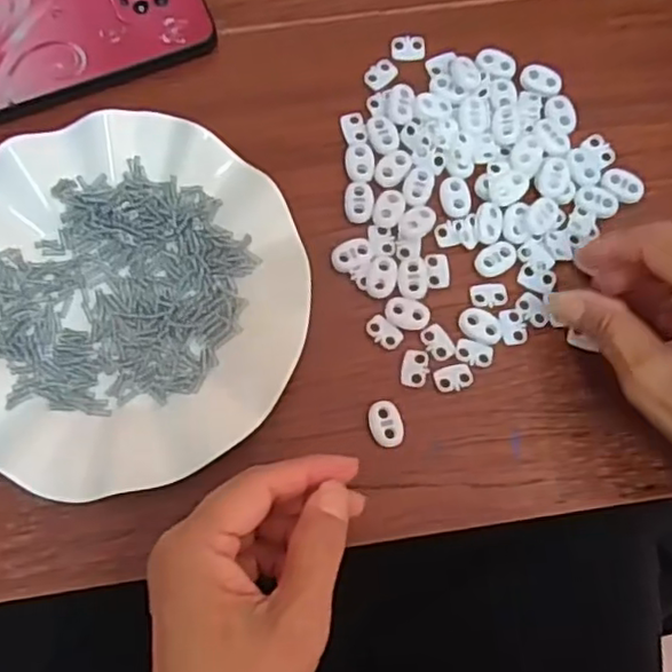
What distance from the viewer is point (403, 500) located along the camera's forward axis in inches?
13.30

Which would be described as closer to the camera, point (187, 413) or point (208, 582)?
point (208, 582)

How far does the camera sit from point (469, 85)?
393 millimetres

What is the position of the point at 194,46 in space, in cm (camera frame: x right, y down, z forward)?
(-7.8, -15.9, 39.0)

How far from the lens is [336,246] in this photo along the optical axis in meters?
0.368

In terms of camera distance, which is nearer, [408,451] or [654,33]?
[408,451]

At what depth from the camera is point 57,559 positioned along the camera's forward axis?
322 millimetres

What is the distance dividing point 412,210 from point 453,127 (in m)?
0.052

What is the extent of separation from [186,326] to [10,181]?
0.118m

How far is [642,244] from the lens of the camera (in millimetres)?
320

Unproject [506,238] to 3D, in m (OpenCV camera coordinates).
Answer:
(0.088, -0.050, 0.374)

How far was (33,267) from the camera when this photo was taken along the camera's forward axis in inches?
13.79

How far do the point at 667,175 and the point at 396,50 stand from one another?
0.165 meters

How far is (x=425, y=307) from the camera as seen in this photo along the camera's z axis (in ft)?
1.185

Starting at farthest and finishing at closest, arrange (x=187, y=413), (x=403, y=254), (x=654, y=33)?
(x=654, y=33) > (x=403, y=254) > (x=187, y=413)

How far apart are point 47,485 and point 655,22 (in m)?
0.416

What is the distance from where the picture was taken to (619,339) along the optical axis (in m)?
0.315

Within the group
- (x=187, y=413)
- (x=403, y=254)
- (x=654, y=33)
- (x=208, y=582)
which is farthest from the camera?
(x=654, y=33)

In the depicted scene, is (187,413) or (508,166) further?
(508,166)

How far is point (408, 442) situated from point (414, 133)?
0.546 feet

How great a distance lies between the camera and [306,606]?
254 millimetres

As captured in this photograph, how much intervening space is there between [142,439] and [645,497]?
0.244 meters

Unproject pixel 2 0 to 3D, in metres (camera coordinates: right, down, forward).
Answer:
(-0.184, -0.185, 0.386)
